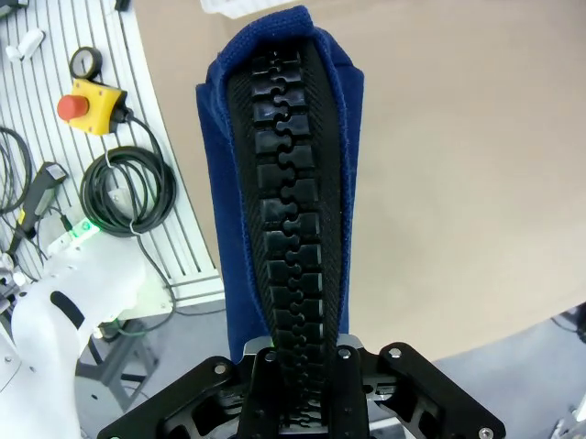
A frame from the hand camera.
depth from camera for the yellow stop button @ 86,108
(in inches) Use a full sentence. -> The estimated depth of the yellow stop button @ 86,108 from the camera is 15.8 inches.
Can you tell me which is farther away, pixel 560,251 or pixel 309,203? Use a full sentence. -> Checking pixel 560,251 against pixel 309,203, the farther from the camera turns out to be pixel 560,251.
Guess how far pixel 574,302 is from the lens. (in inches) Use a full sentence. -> The depth of pixel 574,302 is 15.8 inches.
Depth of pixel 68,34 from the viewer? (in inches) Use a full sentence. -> Pixel 68,34 is at a depth of 16.5 inches.
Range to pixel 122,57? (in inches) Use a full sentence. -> By my estimate, pixel 122,57 is 17.1 inches from the camera.
